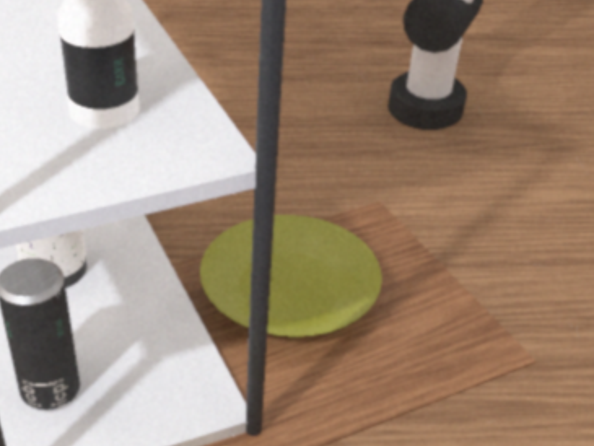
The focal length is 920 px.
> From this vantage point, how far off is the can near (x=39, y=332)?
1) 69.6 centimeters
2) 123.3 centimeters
1
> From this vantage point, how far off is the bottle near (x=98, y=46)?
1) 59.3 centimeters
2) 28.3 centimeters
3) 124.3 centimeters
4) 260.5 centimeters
1
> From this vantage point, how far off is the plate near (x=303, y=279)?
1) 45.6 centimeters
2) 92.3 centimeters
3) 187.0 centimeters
2
